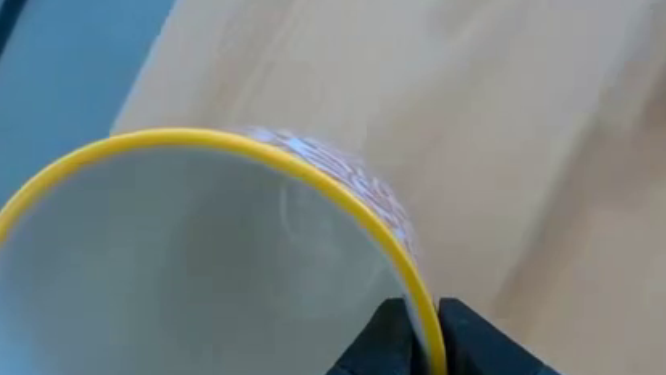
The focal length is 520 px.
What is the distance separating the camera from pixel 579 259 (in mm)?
334

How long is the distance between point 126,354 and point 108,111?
139.9cm

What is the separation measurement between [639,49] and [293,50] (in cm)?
24.8

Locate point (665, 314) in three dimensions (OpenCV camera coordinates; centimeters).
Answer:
(21.5, 8.2, 31.5)

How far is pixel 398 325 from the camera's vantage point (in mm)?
88

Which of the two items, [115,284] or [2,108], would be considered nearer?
[115,284]

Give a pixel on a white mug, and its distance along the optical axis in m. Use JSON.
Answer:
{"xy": [174, 303], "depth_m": 0.132}

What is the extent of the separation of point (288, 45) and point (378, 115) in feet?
0.18

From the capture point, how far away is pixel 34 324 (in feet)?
0.36

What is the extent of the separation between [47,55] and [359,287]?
5.212 ft

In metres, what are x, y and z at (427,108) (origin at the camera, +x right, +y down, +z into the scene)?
(0.044, -0.036, 0.242)

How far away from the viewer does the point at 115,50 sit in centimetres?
142.7

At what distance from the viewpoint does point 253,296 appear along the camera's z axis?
0.459ft

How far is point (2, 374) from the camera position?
10.4 centimetres

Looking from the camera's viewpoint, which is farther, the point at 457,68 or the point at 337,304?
the point at 457,68

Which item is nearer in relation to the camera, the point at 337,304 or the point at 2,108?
the point at 337,304

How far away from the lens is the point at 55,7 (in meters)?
1.50

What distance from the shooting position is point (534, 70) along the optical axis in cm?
27.9
